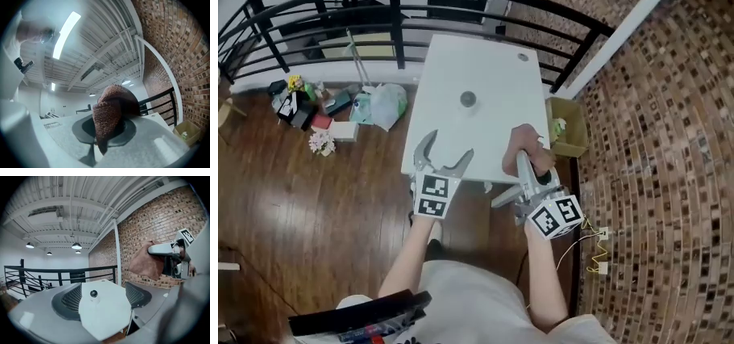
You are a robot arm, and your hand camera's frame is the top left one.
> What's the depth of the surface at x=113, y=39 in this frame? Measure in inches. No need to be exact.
48
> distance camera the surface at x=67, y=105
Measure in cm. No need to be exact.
332
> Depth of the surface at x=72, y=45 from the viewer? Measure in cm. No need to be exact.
120
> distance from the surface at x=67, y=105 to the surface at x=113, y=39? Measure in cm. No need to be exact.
510
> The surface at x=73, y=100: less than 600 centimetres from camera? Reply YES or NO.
YES.
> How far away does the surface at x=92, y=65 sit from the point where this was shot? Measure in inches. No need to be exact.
92
